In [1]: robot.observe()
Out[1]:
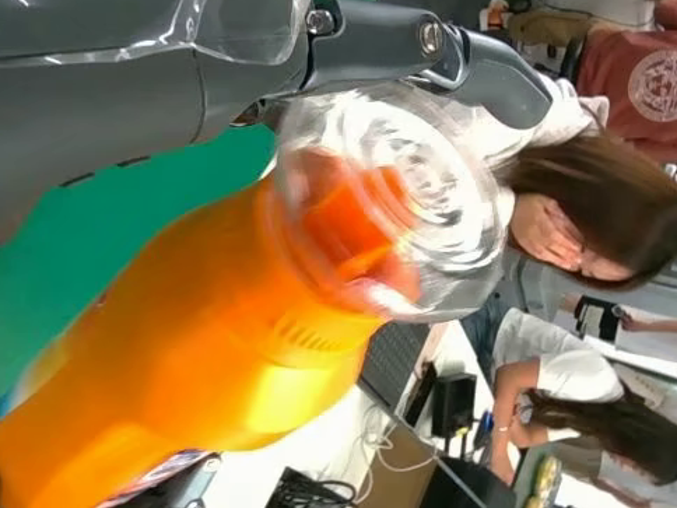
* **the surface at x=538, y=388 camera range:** 182 cm
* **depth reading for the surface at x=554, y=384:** 180 cm
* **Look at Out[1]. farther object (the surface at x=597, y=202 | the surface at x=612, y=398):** The surface at x=612, y=398
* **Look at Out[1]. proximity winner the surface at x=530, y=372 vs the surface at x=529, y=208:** The surface at x=529, y=208
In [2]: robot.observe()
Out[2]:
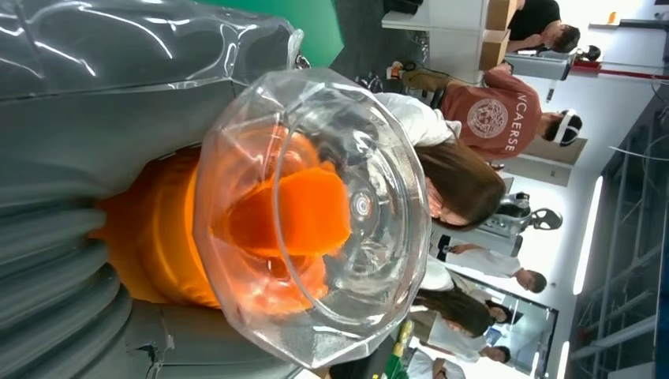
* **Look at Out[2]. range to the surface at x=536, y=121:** 206 cm
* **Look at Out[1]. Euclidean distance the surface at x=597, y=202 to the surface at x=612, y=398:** 113 cm
